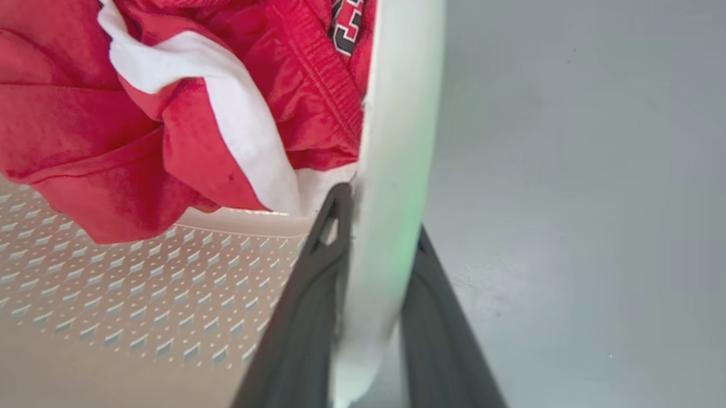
The z-distance from the camera to pixel 142,214 is 213 mm.
The z-distance from the camera to pixel 169,249 is 218 mm.
The z-distance from the camera to pixel 309,32 is 188 mm.
The z-distance from the camera to pixel 547,363 is 277 mm.
The z-distance from the camera to pixel 674,29 is 200 mm.
The z-distance from the camera to pixel 66,56 is 188 mm.
